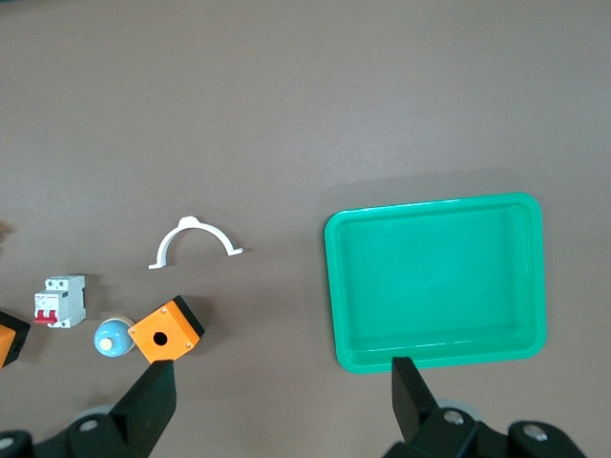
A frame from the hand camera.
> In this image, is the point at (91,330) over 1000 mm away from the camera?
no
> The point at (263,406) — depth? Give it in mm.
roughly 628 mm
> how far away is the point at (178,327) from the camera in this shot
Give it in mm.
roughly 549 mm
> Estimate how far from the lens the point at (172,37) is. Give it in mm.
roughly 568 mm
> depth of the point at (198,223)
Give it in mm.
roughly 582 mm
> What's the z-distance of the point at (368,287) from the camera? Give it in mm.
roughly 604 mm
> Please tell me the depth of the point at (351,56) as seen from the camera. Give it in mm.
roughly 566 mm
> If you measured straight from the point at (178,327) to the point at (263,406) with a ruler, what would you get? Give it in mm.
roughly 212 mm
